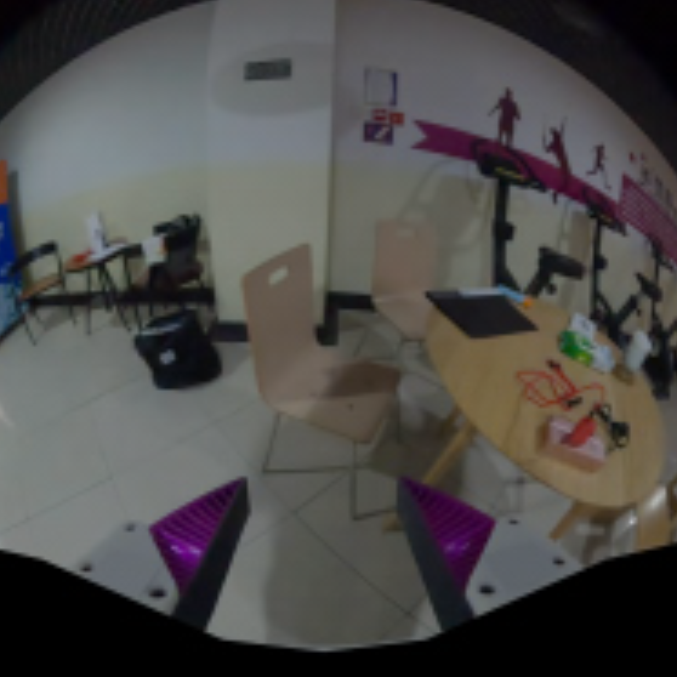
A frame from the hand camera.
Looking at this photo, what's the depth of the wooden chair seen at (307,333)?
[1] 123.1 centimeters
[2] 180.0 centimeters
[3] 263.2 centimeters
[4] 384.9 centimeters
1
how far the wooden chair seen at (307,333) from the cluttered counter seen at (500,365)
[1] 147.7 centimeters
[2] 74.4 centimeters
2
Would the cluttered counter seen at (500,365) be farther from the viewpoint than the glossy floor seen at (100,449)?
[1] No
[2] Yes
1
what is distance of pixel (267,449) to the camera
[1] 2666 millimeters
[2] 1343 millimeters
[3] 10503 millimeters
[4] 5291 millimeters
2
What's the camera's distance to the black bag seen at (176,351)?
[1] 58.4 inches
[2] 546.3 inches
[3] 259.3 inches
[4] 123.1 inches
1
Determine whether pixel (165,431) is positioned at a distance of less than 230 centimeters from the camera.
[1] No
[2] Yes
2
